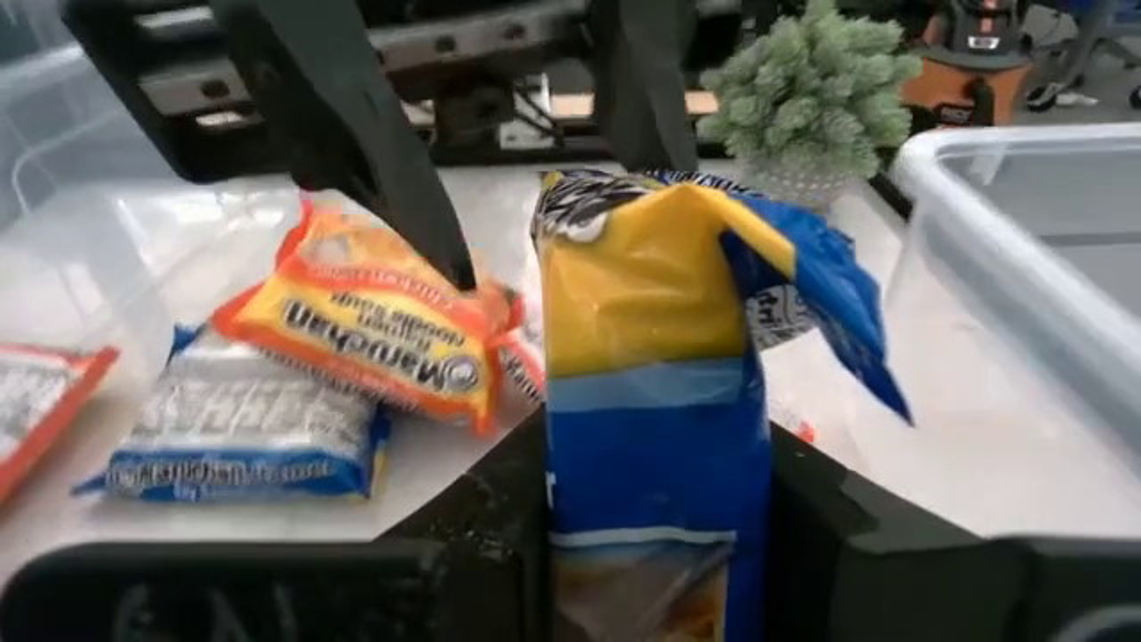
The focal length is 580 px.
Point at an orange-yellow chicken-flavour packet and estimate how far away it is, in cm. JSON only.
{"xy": [353, 311], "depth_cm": 28.0}
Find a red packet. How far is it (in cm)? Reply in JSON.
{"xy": [49, 377], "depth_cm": 28.9}
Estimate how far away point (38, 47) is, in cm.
44.4
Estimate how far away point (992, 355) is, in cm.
19.8
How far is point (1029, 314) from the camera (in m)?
0.170
